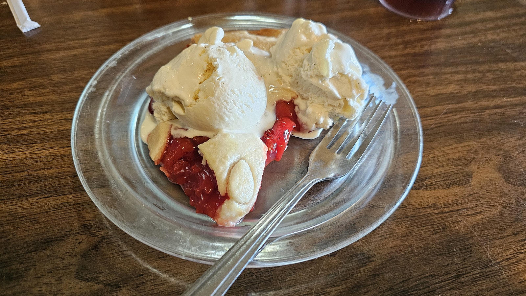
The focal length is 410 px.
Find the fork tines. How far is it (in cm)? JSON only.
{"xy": [360, 123], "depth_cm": 24.3}
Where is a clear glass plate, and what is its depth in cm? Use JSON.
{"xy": [166, 200], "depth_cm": 19.8}
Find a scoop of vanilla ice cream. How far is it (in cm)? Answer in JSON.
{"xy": [209, 87], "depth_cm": 20.2}
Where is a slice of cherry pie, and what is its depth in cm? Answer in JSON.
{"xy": [247, 109], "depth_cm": 21.3}
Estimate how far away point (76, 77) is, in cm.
26.2
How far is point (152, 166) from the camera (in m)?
0.213
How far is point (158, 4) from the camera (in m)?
0.334
